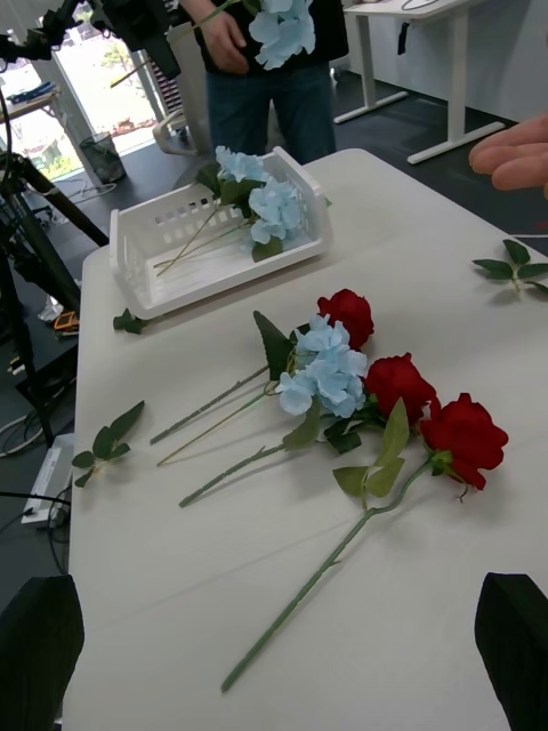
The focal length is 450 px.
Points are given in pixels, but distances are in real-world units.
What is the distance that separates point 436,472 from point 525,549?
100mm

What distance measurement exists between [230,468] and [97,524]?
169 millimetres

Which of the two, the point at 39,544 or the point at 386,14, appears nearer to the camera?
the point at 39,544

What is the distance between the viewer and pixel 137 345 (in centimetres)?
75.6

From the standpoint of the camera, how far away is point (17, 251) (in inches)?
42.43

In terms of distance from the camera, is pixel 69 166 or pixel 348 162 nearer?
pixel 348 162

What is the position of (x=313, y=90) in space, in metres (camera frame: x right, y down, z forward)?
(0.130, -0.801, 1.289)

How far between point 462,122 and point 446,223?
2.179m

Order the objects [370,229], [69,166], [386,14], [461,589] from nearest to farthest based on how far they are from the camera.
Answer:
1. [461,589]
2. [370,229]
3. [386,14]
4. [69,166]

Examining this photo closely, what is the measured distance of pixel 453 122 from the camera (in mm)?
2464

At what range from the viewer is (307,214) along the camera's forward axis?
31.23 inches

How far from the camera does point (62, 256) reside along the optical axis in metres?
3.052

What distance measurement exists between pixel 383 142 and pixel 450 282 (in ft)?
8.629

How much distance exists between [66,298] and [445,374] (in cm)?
95.2

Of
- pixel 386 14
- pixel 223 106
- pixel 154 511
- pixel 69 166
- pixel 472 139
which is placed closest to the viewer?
pixel 154 511

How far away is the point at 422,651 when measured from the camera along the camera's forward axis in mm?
354

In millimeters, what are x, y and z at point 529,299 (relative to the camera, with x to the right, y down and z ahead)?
(345, -89, 589)

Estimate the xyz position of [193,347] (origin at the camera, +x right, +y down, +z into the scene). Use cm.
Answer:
(-11.8, -3.1, 70.9)

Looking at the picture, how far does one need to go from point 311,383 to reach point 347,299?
16.8 centimetres

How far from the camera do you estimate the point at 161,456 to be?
569 mm

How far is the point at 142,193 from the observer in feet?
11.449

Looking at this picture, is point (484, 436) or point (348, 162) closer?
point (484, 436)

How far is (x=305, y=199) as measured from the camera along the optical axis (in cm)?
78.5
